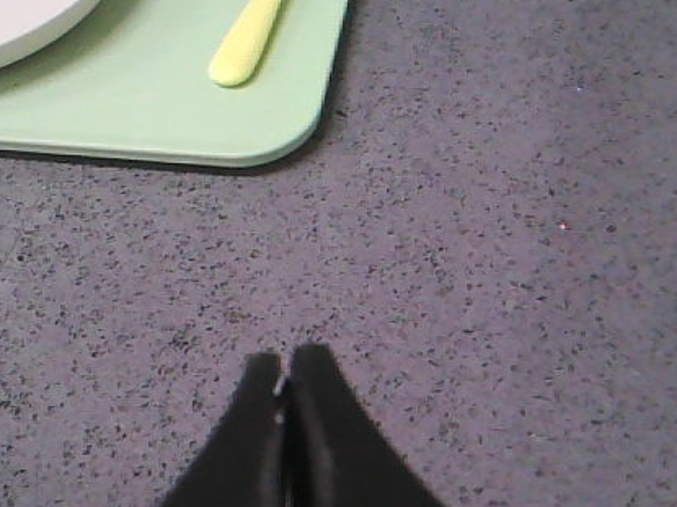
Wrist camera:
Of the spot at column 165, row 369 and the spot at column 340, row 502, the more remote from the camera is the spot at column 165, row 369.
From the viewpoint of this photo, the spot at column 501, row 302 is 11.8 inches away.
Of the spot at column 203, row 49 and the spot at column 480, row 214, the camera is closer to the spot at column 480, row 214.
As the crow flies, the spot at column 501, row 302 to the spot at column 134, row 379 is 5.3 inches.
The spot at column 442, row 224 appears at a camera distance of 12.7 inches.
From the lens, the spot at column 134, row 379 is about 11.3 inches away.
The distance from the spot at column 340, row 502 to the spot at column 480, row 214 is 10.2 inches.
